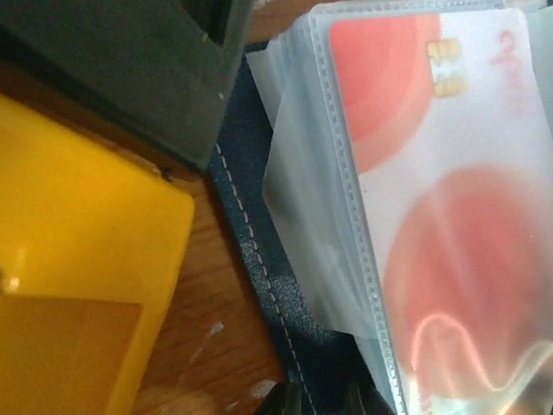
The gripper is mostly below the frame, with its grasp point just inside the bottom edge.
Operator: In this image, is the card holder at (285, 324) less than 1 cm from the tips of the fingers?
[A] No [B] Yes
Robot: A
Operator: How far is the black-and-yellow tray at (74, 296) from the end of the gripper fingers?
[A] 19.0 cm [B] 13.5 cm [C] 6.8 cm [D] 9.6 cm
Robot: C
